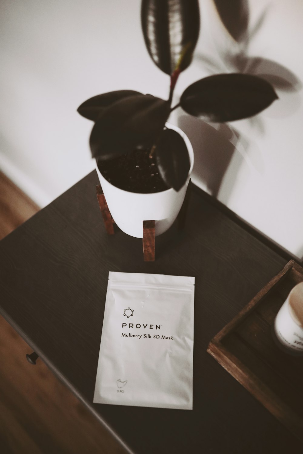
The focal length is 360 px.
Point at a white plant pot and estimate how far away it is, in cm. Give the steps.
Position in the image: (146, 203)
Opposite edges: (115, 222), (193, 165)
Apparent span = √((193 − 115)² + (222 − 165)²) = 97 px
Physical span ≈ 14.9 cm
Distance = focal length × physical span ÷ apparent span = 360 × 14.9 ÷ 97 = 55.3 cm
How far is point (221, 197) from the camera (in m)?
0.734
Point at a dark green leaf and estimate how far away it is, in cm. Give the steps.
Position in the image: (227, 97)
Opposite edges: (180, 101), (275, 92)
Apparent span = √((275 − 180)² + (101 − 92)²) = 95 px
Physical span ≈ 11.9 cm
Distance = focal length × physical span ÷ apparent span = 360 × 11.9 ÷ 95 = 45.1 cm
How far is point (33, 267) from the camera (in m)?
0.663
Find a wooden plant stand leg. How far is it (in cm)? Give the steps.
Position in the image: (184, 208)
Opposite edges: (179, 229), (191, 179)
Apparent span = √((191 − 179)² + (229 − 179)²) = 51 px
Physical span ≈ 9.4 cm
Distance = focal length × physical span ÷ apparent span = 360 × 9.4 ÷ 51 = 66.4 cm
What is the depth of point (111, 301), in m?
0.629
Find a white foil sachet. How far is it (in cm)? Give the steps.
Position in the image: (147, 342)
Opposite edges: (144, 406), (152, 274)
Apparent span = √((152 − 144)² + (406 − 274)²) = 132 px
Physical span ≈ 21.7 cm
Distance = focal length × physical span ÷ apparent span = 360 × 21.7 ÷ 132 = 59.2 cm
